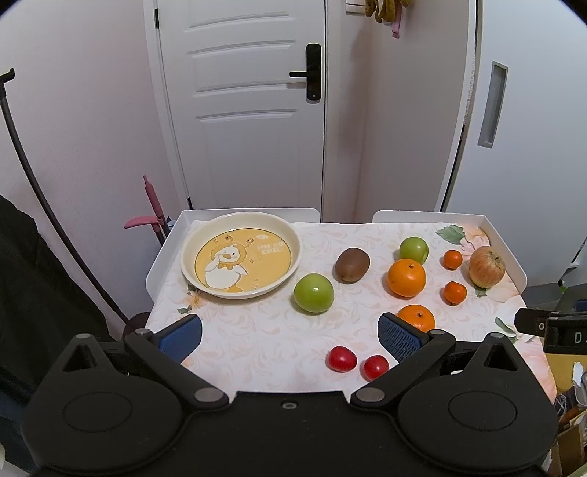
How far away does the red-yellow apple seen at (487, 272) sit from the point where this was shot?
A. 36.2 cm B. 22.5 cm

A

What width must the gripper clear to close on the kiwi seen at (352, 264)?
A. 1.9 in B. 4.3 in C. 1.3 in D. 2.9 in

A

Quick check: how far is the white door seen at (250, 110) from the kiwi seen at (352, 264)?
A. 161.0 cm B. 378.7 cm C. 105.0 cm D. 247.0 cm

C

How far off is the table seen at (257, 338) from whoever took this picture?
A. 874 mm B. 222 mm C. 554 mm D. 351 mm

D

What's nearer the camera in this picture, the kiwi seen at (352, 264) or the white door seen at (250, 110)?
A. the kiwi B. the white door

A

